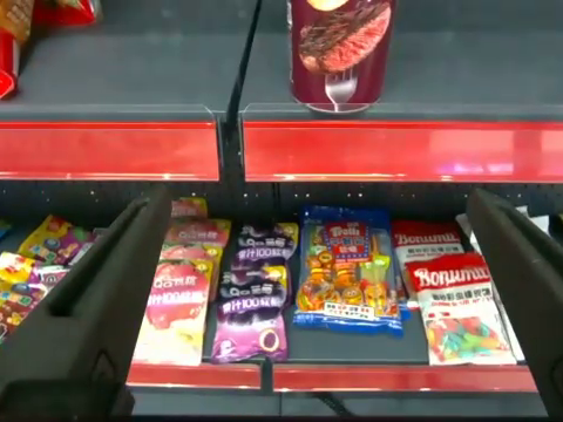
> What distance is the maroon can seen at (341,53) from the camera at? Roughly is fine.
230 millimetres.
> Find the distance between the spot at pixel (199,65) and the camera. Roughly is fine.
318 millimetres.
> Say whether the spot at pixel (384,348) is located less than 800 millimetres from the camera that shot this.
Yes.
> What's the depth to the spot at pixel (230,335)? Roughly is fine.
579 millimetres.
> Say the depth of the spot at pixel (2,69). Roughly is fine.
306 millimetres.
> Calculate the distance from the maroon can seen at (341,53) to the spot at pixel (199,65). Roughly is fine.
137 millimetres.
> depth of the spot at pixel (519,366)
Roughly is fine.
546 millimetres.
